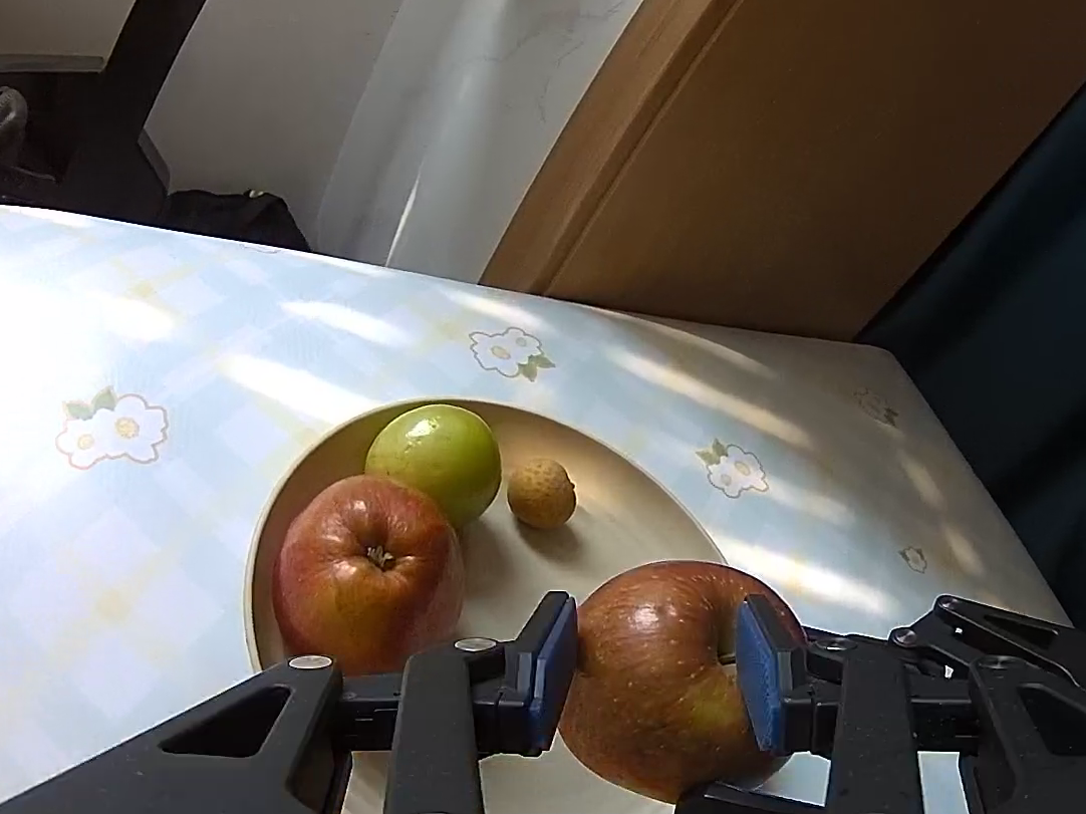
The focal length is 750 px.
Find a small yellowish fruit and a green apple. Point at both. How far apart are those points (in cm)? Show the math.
Small yellowish fruit: pixel (544, 494), depth ≈ 28.8 cm
Green apple: pixel (434, 459), depth ≈ 24.3 cm
Gap in the image plane ≈ 3.4 cm
Depth gap = 28.8 - 24.3 = 4.5 cm
Distance = √(gap in the image plane² + depth gap²) = √(3.4² + 4.5²) = 5.6 cm
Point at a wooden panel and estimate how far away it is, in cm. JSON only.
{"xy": [818, 87], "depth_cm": 39.7}
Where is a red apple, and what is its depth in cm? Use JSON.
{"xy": [368, 569], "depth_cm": 18.7}
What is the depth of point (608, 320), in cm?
44.2
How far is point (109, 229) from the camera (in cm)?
27.9
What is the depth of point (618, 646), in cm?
14.3
